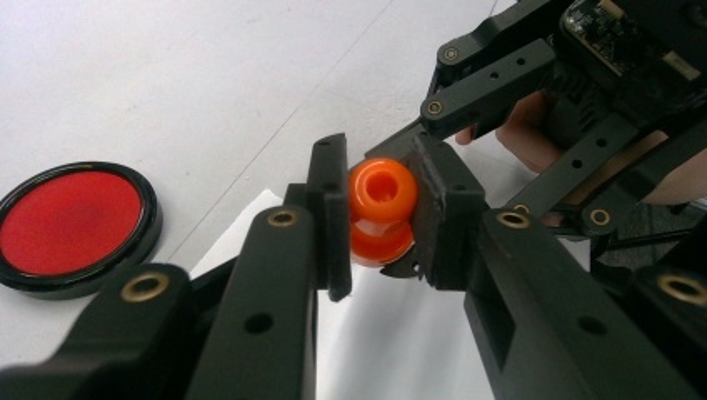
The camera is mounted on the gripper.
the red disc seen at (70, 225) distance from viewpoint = 162mm
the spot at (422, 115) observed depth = 129mm
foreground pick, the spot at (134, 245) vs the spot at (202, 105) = The spot at (134, 245)
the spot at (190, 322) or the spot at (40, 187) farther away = The spot at (40, 187)
